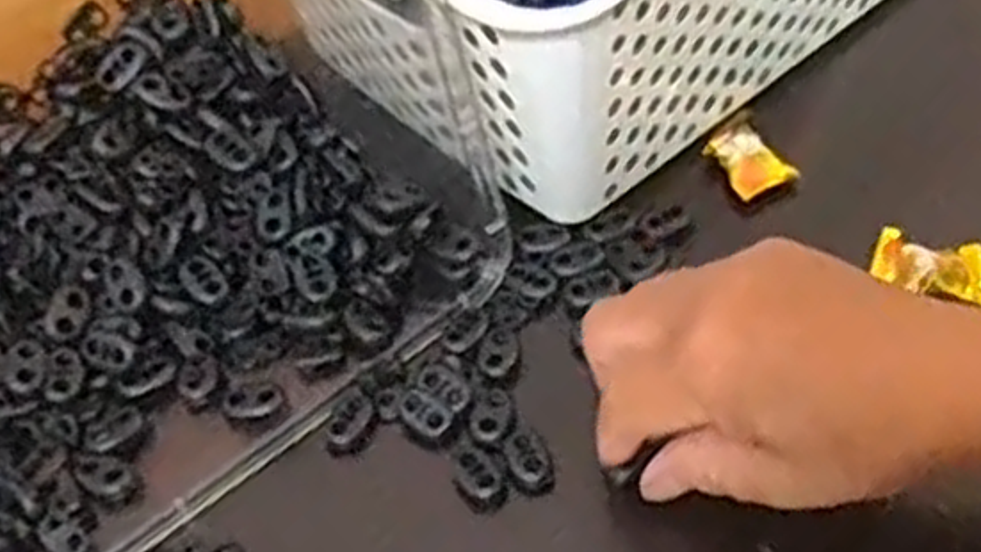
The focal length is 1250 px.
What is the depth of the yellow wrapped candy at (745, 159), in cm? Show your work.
Opposite edges: (723, 125), (784, 189)
Real size ≈ 3.5 cm
Size in the image = √((784 − 723)² + (189 − 125)²) = 88 px
Depth = focal length × real size ÷ size in the image = 1250 × 3.5 ÷ 88 = 49.7 cm
